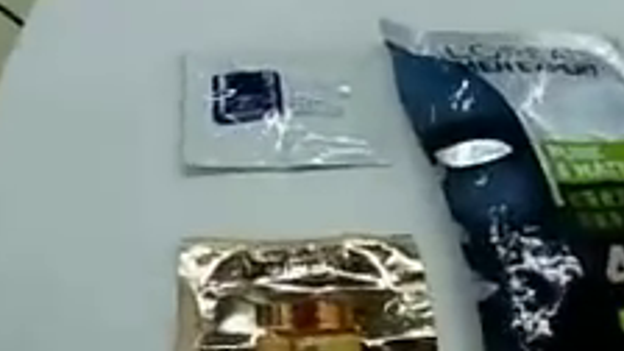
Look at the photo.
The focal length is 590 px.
**Question:** Which one is closer up, the small white packet at (x=257, y=112) or the gold packet at (x=302, y=330)? Answer in JSON.
**Answer:** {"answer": "gold packet"}

**Question:** Could you tell me the width of the small white packet at (x=257, y=112) in cm? Answer in JSON.
**Answer:** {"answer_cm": 6.7}

